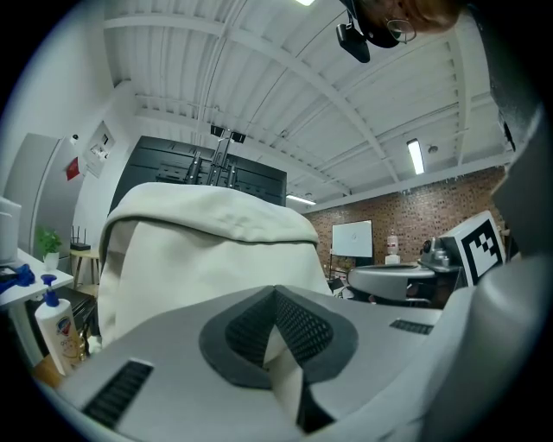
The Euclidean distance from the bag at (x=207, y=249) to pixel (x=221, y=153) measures 33 inches.
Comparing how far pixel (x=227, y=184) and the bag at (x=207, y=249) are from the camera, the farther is pixel (x=227, y=184).
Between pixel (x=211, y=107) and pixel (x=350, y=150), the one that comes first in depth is pixel (x=211, y=107).
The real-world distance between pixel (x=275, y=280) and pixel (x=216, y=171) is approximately 31 inches.
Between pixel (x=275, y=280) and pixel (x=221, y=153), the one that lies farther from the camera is pixel (x=221, y=153).
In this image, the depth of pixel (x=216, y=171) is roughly 29 inches.
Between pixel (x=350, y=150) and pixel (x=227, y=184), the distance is 117 inches.
